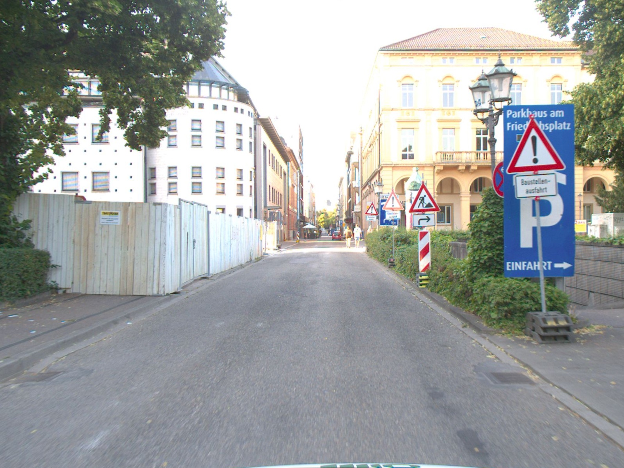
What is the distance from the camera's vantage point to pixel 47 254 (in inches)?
542

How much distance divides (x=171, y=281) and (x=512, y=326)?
27.4 feet

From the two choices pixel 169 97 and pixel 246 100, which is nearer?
pixel 169 97

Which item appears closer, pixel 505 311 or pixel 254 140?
pixel 505 311

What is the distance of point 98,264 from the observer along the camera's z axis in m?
14.4

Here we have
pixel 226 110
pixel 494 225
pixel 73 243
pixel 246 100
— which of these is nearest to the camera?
pixel 494 225

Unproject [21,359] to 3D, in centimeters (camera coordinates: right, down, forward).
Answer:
(-336, 138, 743)

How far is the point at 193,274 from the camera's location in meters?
18.0

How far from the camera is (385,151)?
59.2 meters

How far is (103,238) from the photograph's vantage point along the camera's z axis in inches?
566

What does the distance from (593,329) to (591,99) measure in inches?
610

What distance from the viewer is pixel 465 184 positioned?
59047 mm

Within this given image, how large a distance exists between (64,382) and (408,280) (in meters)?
12.8

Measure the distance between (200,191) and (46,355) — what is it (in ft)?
145

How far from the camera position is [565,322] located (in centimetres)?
835

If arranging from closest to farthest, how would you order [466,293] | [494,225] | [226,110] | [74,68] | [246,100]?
[494,225]
[466,293]
[74,68]
[226,110]
[246,100]

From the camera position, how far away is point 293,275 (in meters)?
21.1

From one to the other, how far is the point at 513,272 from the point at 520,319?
0.77 metres

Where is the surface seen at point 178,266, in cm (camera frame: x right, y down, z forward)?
(-327, 77, 1553)

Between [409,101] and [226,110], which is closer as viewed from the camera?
[226,110]

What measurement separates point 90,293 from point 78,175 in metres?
39.6

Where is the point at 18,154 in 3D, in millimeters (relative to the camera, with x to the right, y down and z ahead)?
(-6277, -1623, 13731)

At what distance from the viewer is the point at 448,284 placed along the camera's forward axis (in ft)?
44.9
